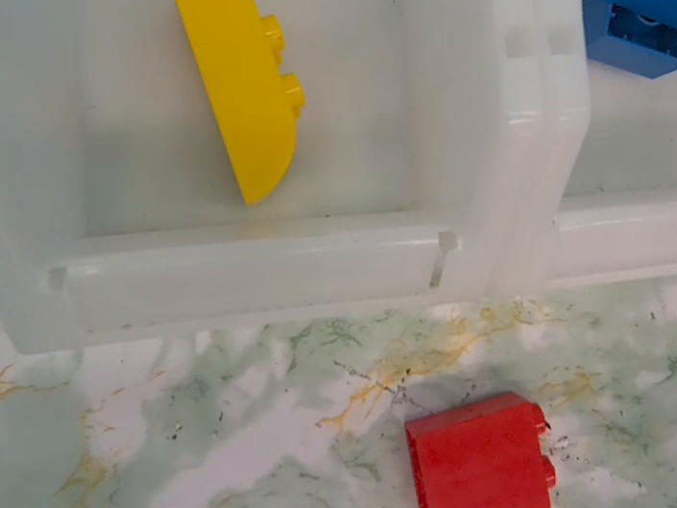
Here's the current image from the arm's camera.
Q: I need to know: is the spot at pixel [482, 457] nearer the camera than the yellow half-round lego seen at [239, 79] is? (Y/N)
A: N
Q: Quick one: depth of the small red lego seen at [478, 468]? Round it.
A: Looks like 20 centimeters.
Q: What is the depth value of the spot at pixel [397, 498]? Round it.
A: 21 centimeters from the camera.
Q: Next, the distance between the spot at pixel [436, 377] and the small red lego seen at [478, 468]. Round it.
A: They're about 3 centimeters apart.
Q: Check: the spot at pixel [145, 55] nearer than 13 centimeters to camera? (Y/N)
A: N
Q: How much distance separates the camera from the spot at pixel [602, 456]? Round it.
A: Close to 22 centimeters.
